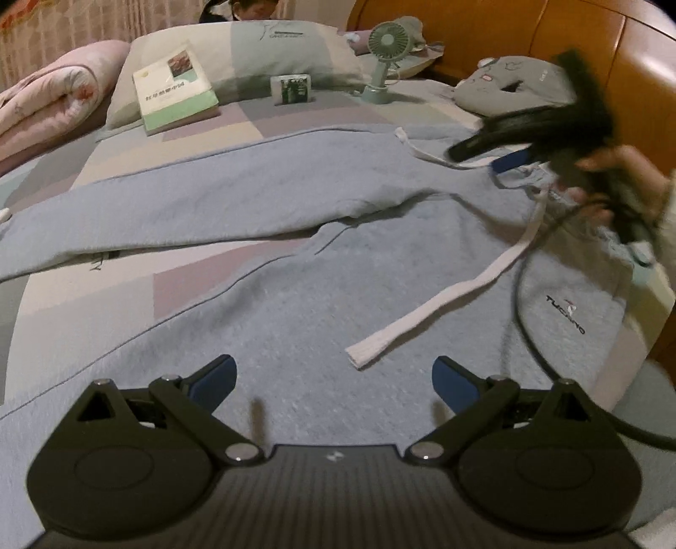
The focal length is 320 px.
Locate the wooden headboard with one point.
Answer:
[485,28]

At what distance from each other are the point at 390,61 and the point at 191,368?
702 mm

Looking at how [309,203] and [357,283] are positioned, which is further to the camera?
[309,203]

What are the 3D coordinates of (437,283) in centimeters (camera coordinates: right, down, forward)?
(8.2, 0.0, 23.9)

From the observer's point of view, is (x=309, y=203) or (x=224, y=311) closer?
(x=224, y=311)

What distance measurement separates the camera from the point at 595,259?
0.268 metres

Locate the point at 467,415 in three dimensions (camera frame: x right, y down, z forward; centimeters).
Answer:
(3.6, 3.5, 7.3)

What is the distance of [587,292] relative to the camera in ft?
0.777

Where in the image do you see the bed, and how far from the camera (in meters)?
[203, 135], 0.477 meters

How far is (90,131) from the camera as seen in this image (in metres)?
0.618

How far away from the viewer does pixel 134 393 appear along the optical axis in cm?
8.4

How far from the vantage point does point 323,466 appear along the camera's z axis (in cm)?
5.6

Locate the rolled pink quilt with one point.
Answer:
(46, 101)

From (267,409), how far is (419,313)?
121 millimetres

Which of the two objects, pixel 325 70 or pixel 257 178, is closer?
pixel 257 178

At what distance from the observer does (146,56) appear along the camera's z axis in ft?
1.755

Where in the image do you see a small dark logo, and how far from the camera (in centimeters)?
(566, 314), 21.9 centimeters

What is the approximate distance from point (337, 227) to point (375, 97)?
512 millimetres

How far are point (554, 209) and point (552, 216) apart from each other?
1.8cm

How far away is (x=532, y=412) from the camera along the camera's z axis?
0.263 ft

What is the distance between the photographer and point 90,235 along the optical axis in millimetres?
275

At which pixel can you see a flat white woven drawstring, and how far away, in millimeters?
(440, 303), 222 millimeters
